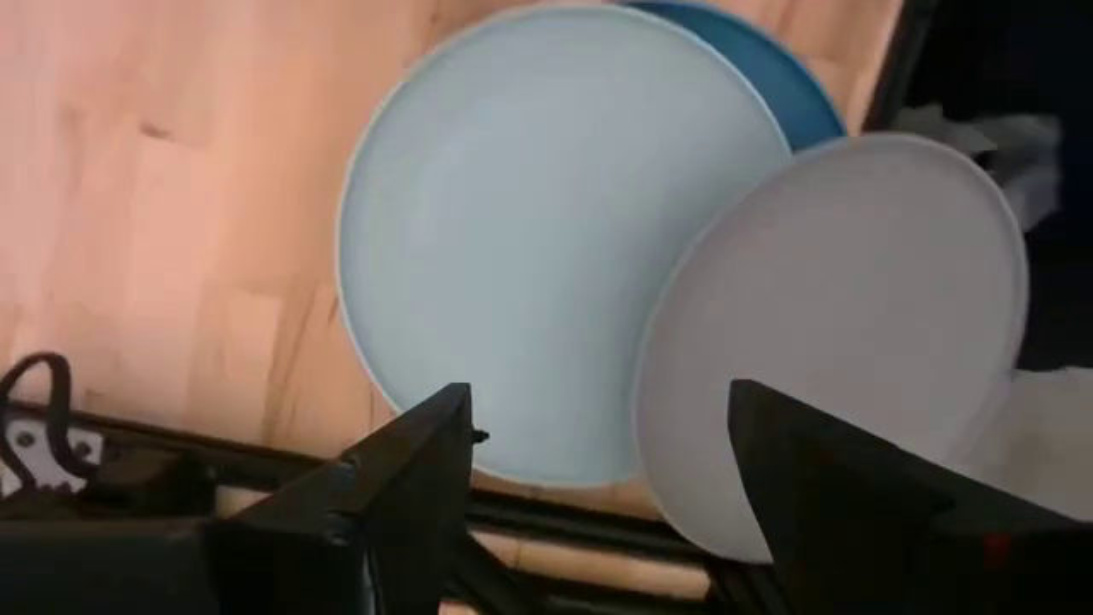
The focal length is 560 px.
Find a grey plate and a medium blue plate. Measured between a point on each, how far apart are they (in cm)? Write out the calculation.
Grey plate: at (844, 325), depth ≈ 34.5 cm
Medium blue plate: at (777, 67), depth ≈ 31.4 cm
Difference across the image ≈ 15.8 cm
Depth difference = 34.5 − 31.4 = 3.1 cm
Total distance = √(difference across the image² + depth difference²) = √(15.8² + 3.1²) = 16.1 cm
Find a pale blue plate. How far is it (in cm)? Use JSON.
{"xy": [547, 241], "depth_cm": 33.1}
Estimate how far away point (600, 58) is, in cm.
30.8
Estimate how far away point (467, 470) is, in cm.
9.8
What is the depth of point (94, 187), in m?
0.303
